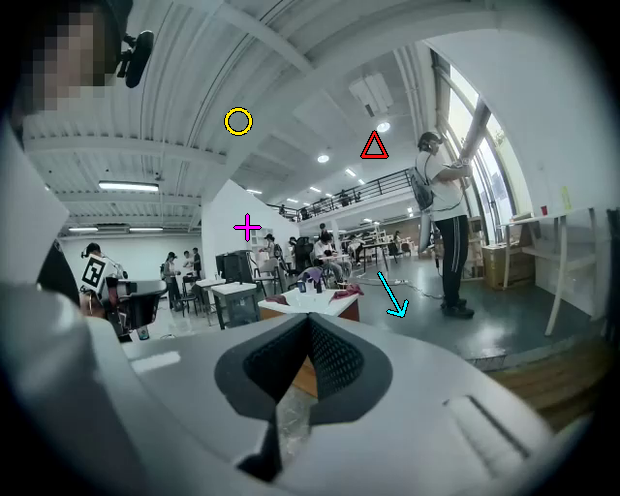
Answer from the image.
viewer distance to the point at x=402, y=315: 1.33 meters
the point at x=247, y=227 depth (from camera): 4.82 meters
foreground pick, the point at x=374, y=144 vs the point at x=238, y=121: The point at x=238, y=121
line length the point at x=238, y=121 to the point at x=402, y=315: 3.15 meters
